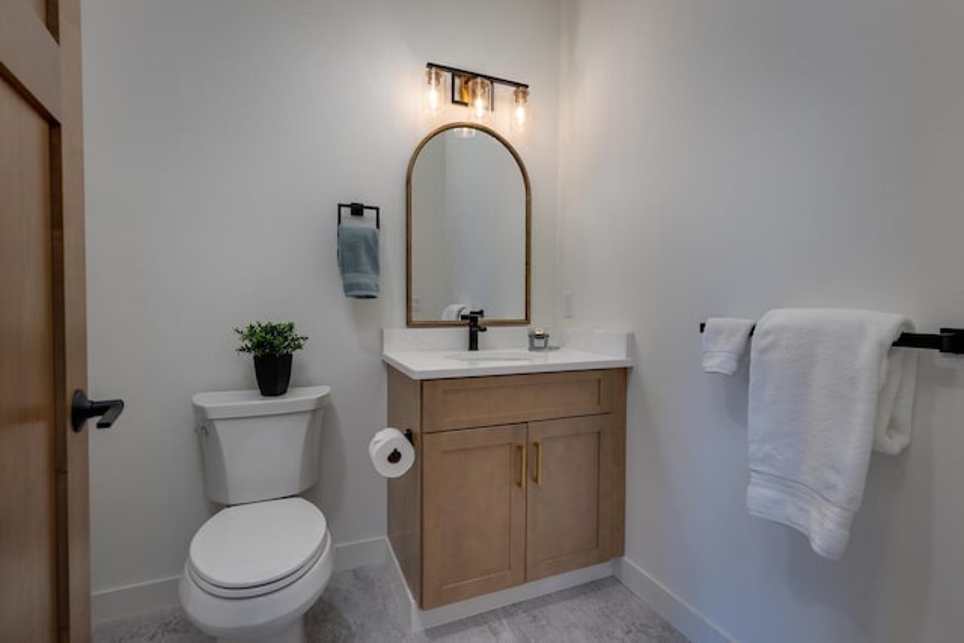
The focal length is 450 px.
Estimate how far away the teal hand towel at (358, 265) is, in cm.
175.2
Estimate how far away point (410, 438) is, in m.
1.48
